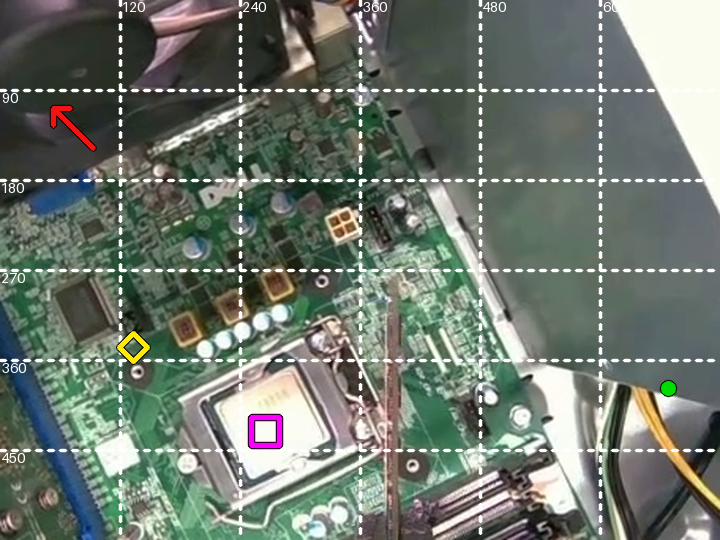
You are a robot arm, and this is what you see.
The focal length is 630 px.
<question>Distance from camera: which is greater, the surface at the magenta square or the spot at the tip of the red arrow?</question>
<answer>surface at the magenta square</answer>
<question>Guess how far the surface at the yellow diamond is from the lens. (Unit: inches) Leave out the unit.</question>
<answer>9.0</answer>
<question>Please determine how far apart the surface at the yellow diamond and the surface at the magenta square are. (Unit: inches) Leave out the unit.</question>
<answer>2.3</answer>
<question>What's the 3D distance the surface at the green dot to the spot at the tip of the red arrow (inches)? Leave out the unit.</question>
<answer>6.1</answer>
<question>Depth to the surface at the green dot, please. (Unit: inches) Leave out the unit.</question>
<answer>5.4</answer>
